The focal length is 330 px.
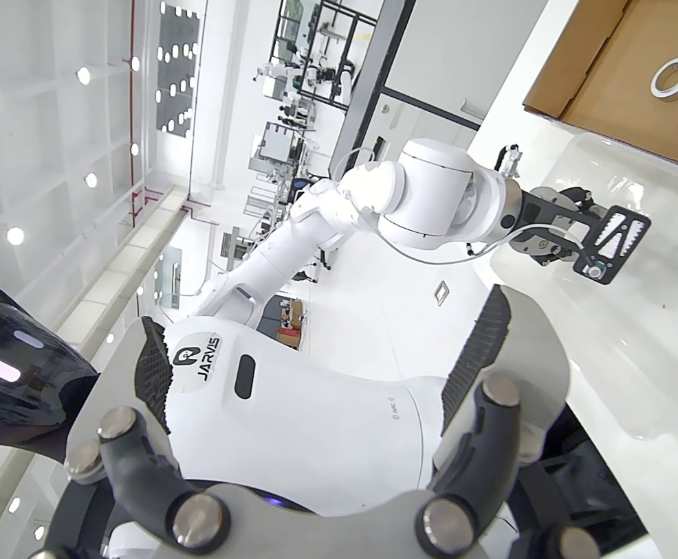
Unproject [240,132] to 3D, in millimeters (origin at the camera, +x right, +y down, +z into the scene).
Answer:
(-1600, -2289, 5214)

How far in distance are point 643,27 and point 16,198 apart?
5081 mm

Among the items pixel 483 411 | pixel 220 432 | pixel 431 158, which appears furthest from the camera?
pixel 220 432

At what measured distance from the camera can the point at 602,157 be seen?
466 millimetres

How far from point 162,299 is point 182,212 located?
5.148 ft

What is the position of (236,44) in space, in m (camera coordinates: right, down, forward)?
(-1.478, -3.319, 4.694)

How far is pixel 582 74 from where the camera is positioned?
1.706 feet

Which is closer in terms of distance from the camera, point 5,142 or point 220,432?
point 220,432

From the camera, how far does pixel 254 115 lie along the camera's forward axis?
16.640 ft

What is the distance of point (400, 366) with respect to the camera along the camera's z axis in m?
2.39

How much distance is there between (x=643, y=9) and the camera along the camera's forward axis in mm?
445

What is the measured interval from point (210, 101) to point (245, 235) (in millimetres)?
2135

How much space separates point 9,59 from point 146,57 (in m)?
2.12

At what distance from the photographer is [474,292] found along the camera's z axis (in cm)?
178.5

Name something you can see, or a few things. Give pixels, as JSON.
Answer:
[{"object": "clear plastic sheet", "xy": [659, 332]}, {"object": "flat silver ring", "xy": [673, 76]}]

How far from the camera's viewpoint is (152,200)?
586.8 centimetres

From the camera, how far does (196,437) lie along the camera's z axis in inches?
13.99

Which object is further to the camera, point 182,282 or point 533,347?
point 182,282
